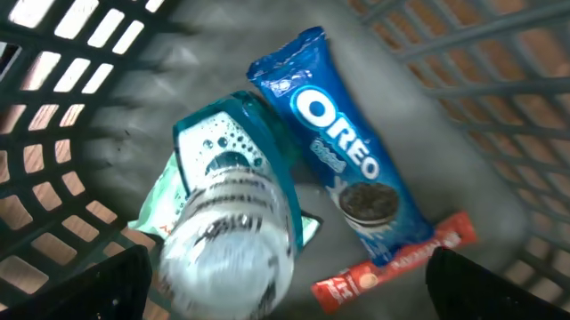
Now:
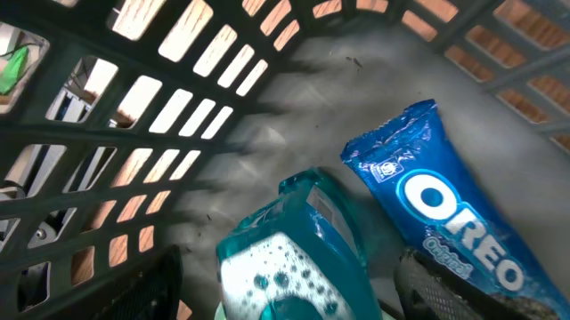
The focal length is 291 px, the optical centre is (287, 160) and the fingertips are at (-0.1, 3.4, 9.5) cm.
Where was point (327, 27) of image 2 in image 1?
out of view
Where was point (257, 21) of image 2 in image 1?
out of view
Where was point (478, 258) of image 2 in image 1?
[350, 156]
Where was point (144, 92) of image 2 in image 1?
out of view
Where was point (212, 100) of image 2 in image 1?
[120, 12]
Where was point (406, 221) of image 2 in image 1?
[298, 129]
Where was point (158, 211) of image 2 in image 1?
[72, 124]
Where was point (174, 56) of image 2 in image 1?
out of view
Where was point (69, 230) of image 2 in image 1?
out of view
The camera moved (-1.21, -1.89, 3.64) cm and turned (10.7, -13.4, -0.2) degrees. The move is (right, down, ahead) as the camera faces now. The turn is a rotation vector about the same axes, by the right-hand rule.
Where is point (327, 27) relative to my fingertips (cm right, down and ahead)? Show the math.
Same point in image 1: out of view, so can't triangulate
Depth ~ 17.8 cm
Right of the camera = (x - centre x) * depth / focal length = (327 - 287) * 17.8 / 291 = 2.4 cm
Down from the camera = (y - centre y) * depth / focal length = (27 - 160) * 17.8 / 291 = -8.1 cm
From the fingertips = (right, down, depth) - fingertips = (2.4, -8.1, 17.8) - (-0.1, 3.4, 9.5) = (2.5, -11.5, 8.3) cm
Between the fingers? no
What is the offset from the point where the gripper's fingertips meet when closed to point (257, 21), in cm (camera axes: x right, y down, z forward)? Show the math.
Same point in image 1: out of view, so can't triangulate
Depth ~ 13.7 cm
Right of the camera = (x - centre x) * depth / focal length = (257 - 287) * 13.7 / 291 = -1.4 cm
Down from the camera = (y - centre y) * depth / focal length = (21 - 160) * 13.7 / 291 = -6.5 cm
From the fingertips = (right, down, depth) - fingertips = (-1.4, -6.5, 13.7) - (-0.1, 3.4, 9.5) = (-1.3, -9.9, 4.2) cm
Between the fingers? no
